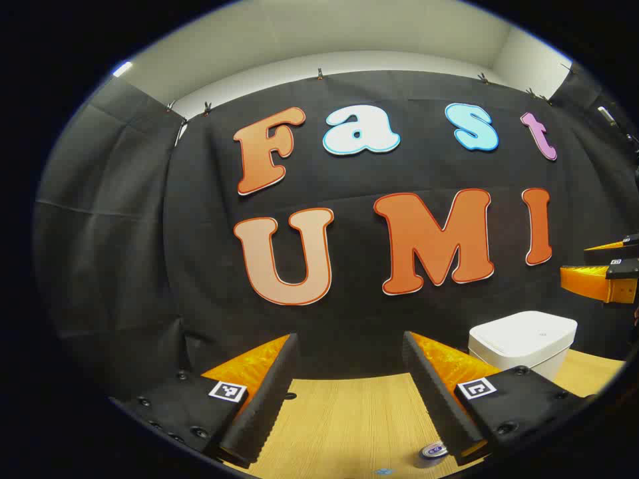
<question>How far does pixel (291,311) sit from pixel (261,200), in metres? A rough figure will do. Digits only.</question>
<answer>0.39</answer>
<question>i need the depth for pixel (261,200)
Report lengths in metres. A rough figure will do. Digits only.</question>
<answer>0.63</answer>
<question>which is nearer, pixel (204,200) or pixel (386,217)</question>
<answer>pixel (386,217)</answer>
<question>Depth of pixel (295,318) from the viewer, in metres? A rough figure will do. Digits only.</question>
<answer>0.60</answer>
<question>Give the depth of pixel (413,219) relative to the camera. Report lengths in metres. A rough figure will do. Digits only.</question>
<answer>0.55</answer>
